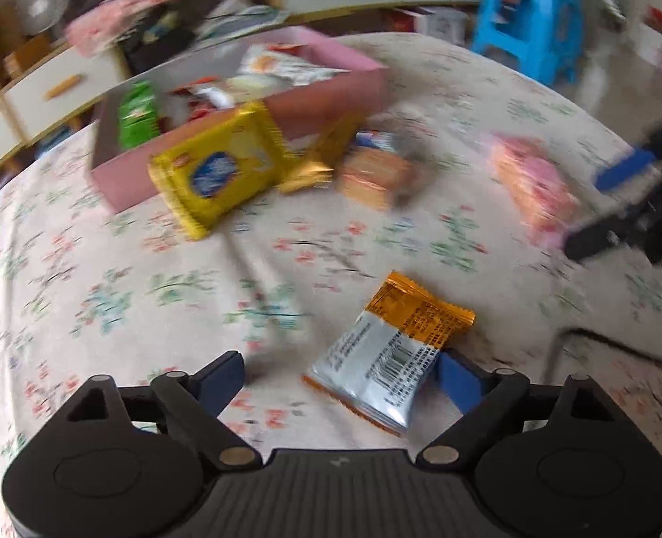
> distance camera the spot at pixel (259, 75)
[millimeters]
roughly 259mm
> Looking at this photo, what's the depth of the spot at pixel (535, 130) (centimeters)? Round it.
roughly 27cm
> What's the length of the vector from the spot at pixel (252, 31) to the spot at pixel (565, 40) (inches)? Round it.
roughly 47in
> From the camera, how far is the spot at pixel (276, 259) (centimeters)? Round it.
roughly 20cm
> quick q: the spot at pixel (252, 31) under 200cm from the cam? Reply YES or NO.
YES
